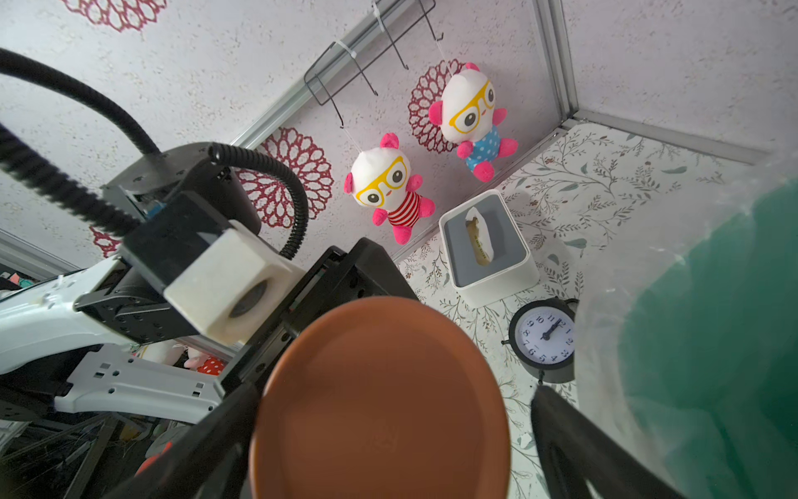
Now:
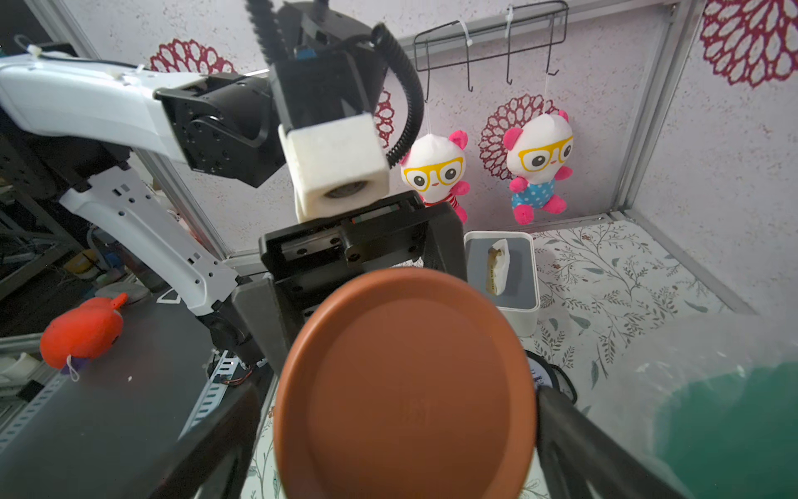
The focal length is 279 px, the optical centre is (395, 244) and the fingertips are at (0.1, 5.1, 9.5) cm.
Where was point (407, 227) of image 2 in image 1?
[341, 280]
